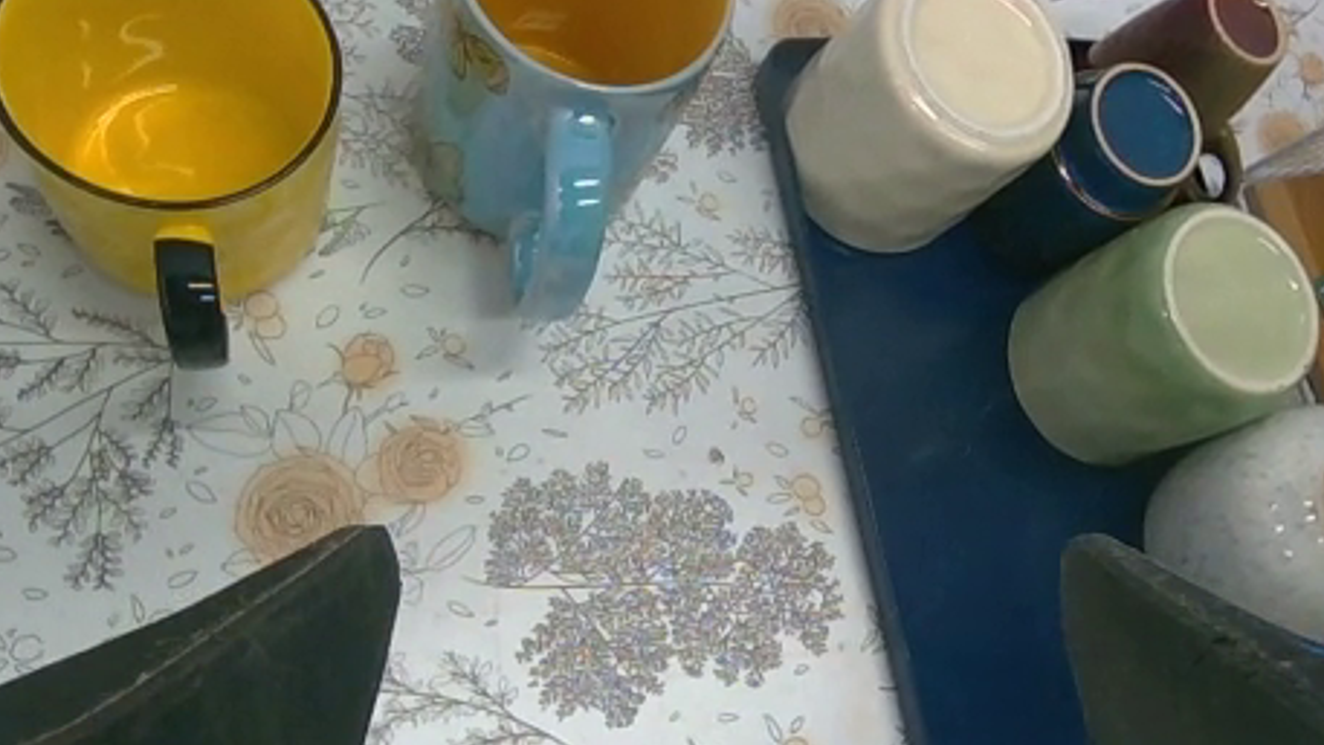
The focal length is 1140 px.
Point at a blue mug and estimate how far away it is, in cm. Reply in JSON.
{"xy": [580, 10], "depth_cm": 37.7}
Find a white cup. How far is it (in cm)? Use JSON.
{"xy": [943, 91], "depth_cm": 38.7}
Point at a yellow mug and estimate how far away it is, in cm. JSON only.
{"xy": [157, 53], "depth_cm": 35.7}
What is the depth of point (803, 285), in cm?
44.8
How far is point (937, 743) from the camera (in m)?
0.419
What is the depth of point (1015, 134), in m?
0.394
